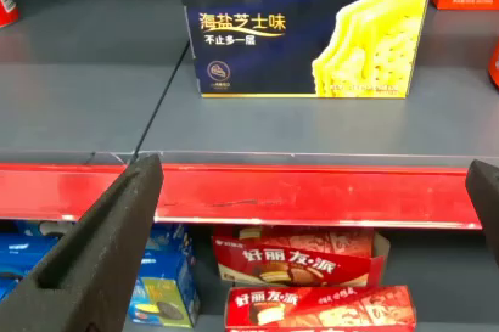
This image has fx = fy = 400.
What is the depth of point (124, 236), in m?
0.094
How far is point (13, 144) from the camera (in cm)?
28.7
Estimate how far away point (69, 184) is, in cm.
27.6
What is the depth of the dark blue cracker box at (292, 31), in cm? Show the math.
Physical size ≈ 16.9 cm
Endpoints: (188, 31), (420, 31)
Size in pixels = 420 - 188 = 232 px
Distance = focal length × physical size / size in pixels = 400 × 16.9 / 232 = 29.1 cm
